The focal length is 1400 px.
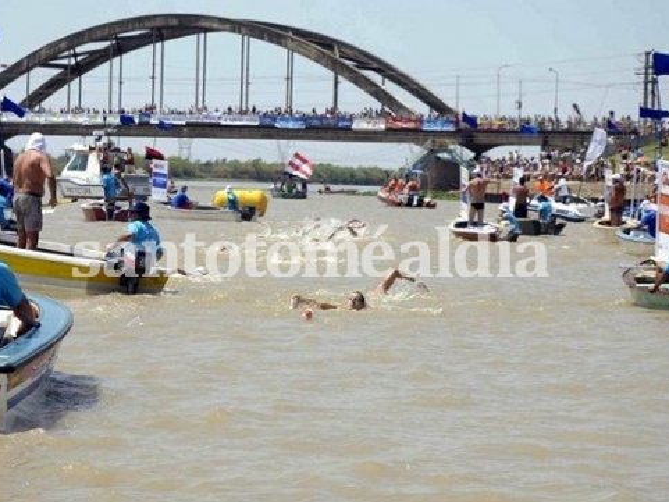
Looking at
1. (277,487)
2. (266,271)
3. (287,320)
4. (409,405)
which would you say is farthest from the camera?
(266,271)

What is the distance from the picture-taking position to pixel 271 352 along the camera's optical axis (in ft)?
40.9

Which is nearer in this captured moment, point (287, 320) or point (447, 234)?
point (287, 320)

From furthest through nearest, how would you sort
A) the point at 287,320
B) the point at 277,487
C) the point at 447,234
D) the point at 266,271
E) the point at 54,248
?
the point at 447,234, the point at 266,271, the point at 54,248, the point at 287,320, the point at 277,487

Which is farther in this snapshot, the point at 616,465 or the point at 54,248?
the point at 54,248

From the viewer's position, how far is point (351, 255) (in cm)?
2612

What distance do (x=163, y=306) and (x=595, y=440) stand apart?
24.9ft

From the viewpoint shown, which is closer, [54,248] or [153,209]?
[54,248]

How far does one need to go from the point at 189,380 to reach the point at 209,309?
477cm

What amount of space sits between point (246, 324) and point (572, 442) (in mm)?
5971

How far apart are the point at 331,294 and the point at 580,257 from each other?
9.53m

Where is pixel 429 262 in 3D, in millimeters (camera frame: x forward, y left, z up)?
(24624, -1657, -195)

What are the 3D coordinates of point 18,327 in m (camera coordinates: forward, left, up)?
(9.76, 2.20, -0.53)

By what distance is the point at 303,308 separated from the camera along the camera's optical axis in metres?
15.5

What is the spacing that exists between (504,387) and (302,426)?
2280 millimetres

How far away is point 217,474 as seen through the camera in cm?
794

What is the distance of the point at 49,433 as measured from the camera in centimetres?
879

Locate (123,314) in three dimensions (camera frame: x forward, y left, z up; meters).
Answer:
(14.76, 2.23, -0.67)

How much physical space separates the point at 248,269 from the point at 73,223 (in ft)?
47.9

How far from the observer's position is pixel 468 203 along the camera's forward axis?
31.0m

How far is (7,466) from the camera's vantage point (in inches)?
312

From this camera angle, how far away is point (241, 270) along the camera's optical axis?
2131 centimetres

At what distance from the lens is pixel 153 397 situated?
10152 mm
